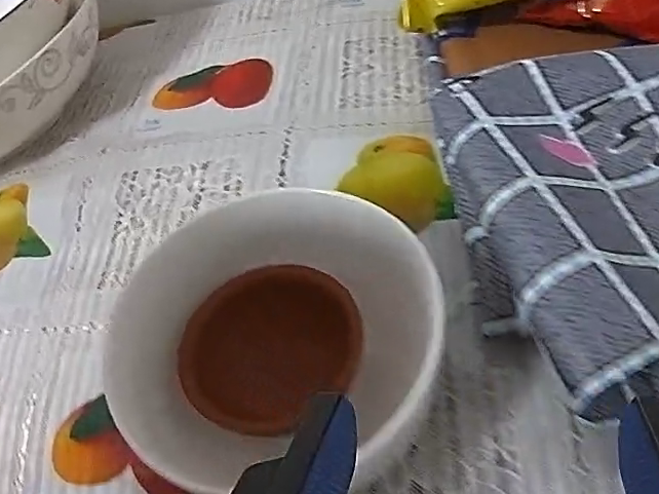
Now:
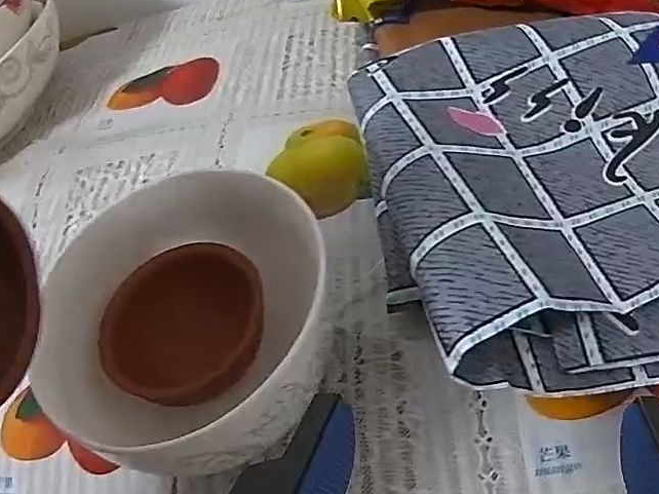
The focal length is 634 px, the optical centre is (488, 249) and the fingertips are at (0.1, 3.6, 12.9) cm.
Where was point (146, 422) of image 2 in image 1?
[234, 454]
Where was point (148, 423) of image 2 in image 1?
[236, 455]
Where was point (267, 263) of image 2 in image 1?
[362, 290]
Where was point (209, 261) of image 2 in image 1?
[298, 284]
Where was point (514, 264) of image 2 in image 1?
[631, 305]
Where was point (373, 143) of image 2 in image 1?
[466, 168]
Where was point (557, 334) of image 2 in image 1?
[657, 369]
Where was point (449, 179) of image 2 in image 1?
[556, 214]
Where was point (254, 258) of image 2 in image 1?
[347, 284]
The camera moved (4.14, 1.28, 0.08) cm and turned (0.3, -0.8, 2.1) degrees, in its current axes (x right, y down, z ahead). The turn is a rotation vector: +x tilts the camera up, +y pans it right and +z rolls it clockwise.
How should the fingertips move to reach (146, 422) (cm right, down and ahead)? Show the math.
Same point in image 1: (234, 454)
Lens distortion: too large to triangulate
Estimated depth ≈ 19.7 cm
Right of the camera ≈ -12.2 cm
Down from the camera ≈ 6.2 cm
From the fingertips = (right, down, depth) - fingertips = (-12.2, 6.2, 19.7) - (0.1, 3.6, 12.9) = (-12.3, 2.6, 6.8) cm
Between the fingers? no
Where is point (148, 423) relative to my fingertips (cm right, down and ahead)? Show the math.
Same point in image 1: (236, 455)
Lens distortion: too large to triangulate
Estimated depth ≈ 19.7 cm
Right of the camera ≈ -12.2 cm
Down from the camera ≈ 6.2 cm
From the fingertips = (right, down, depth) - fingertips = (-12.2, 6.2, 19.7) - (0.1, 3.6, 12.9) = (-12.3, 2.6, 6.8) cm
Between the fingers? no
